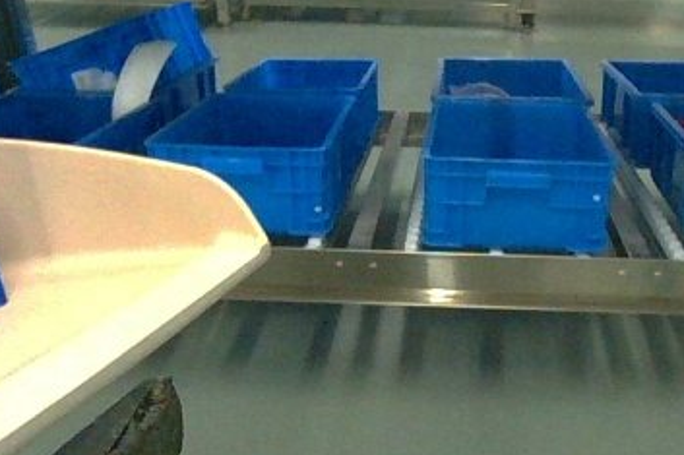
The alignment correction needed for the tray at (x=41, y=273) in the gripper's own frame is 156 mm left and 94 mm down.
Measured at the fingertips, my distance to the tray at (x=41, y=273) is 248 mm.
